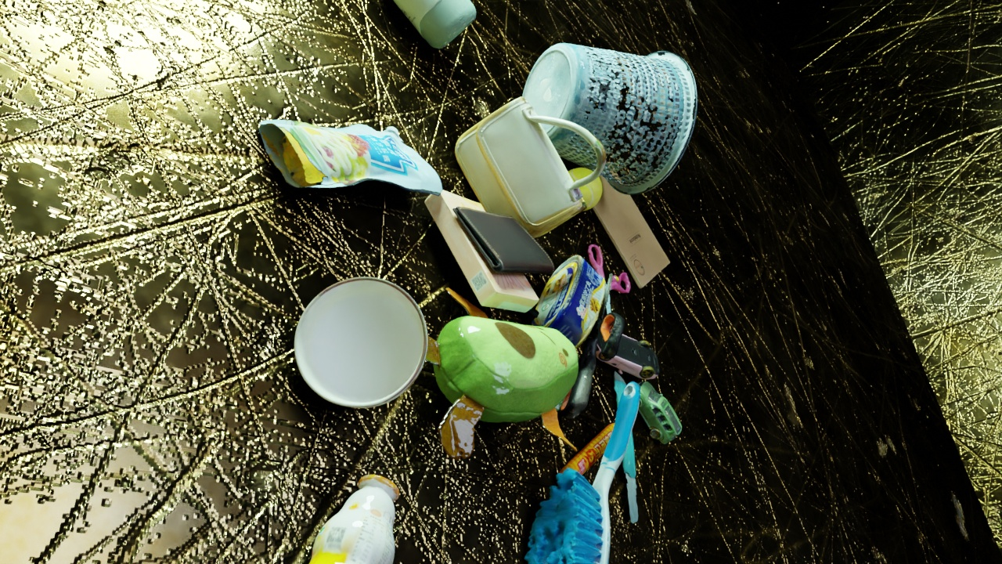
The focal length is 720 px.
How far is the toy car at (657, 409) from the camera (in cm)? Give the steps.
Edges: (642, 382), (671, 440)
Actual size ~ 9.0 cm
Size in the image = sqrt((671 - 642)**2 + (440 - 382)**2) = 65 px
Distance = focal length * actual size / size in the image = 720 * 9.0 / 65 = 99.7 cm
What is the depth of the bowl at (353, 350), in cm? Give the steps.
Edges: (294, 342), (428, 342)
Actual size ~ 11.9 cm
Size in the image = 428 - 294 = 134 px
Distance = focal length * actual size / size in the image = 720 * 11.9 / 134 = 63.9 cm
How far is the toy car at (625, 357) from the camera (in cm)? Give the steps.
Edges: (596, 344), (659, 368)
Actual size ~ 9.3 cm
Size in the image = sqrt((659 - 596)**2 + (368 - 344)**2) = 67 px
Distance = focal length * actual size / size in the image = 720 * 9.3 / 67 = 99.9 cm
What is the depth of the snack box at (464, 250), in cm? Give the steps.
Edges: (443, 190), (519, 312)
Actual size ~ 16.5 cm
Size in the image = sqrt((519 - 443)**2 + (312 - 190)**2) = 144 px
Distance = focal length * actual size / size in the image = 720 * 16.5 / 144 = 82.5 cm
